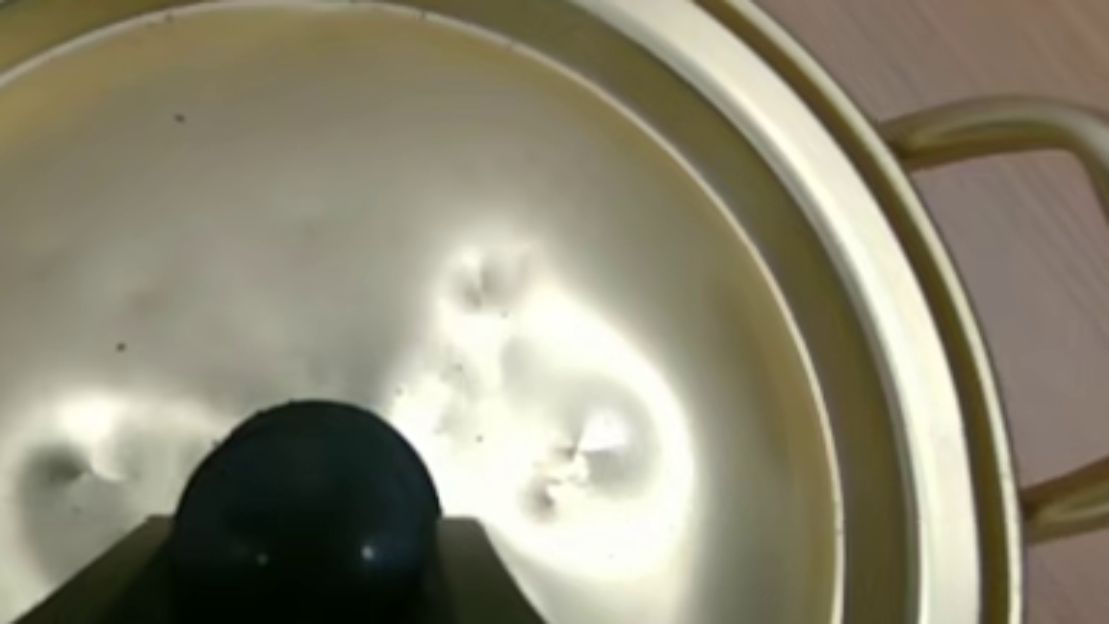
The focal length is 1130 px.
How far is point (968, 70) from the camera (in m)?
0.210
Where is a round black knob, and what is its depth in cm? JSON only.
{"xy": [304, 527], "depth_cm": 10.8}
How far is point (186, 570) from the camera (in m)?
0.110
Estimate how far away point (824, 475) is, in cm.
13.3
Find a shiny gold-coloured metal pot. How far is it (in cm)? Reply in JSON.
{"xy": [180, 137], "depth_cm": 13.1}
